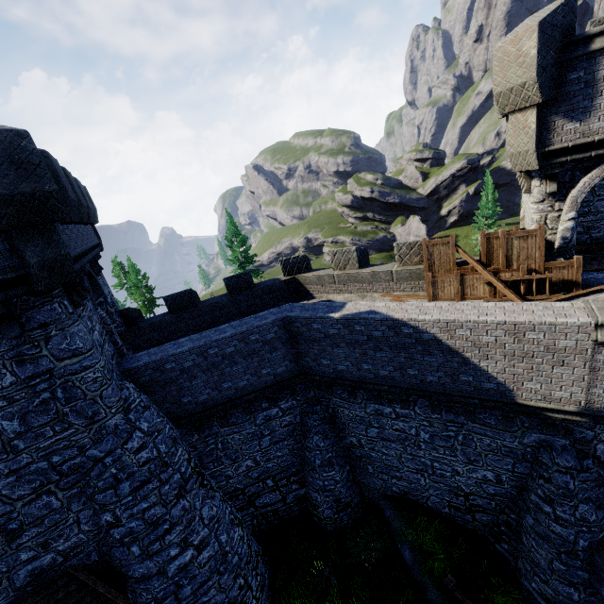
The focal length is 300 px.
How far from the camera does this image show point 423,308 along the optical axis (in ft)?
29.3

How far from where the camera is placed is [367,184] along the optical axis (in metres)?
62.2

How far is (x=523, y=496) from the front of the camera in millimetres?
9922

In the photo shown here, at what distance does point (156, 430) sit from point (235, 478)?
19.7 feet

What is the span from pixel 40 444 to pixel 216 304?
26.5ft

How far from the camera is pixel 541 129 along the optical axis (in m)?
8.67

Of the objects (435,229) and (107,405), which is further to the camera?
(435,229)

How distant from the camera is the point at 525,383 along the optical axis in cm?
789

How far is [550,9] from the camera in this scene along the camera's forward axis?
297 inches

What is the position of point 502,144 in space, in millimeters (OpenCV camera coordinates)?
(44492, -34861, 67000)

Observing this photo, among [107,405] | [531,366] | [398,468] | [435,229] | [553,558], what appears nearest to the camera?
[531,366]

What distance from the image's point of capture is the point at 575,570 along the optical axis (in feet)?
28.6

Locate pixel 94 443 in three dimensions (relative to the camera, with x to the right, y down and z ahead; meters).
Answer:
(-5.65, 3.85, 8.23)

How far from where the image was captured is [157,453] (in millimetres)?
8906

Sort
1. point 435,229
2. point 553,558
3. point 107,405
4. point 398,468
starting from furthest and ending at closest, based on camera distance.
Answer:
point 435,229
point 398,468
point 553,558
point 107,405

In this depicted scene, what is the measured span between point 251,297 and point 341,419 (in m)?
6.94

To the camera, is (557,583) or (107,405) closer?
(107,405)

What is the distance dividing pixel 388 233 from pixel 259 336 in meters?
57.5

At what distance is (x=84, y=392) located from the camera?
7.85m

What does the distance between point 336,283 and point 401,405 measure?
6.00 meters

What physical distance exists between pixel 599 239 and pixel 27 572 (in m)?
22.4

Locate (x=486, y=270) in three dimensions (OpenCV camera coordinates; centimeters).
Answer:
(627, -107, 1026)

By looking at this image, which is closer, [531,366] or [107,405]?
[531,366]
